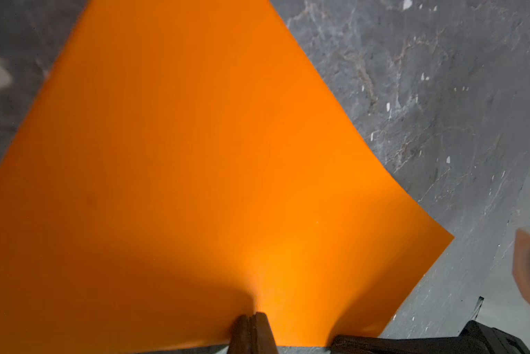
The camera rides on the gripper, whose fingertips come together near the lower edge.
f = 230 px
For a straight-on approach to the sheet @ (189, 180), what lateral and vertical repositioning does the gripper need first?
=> The offset is 1.7cm to the left and 6.2cm up.
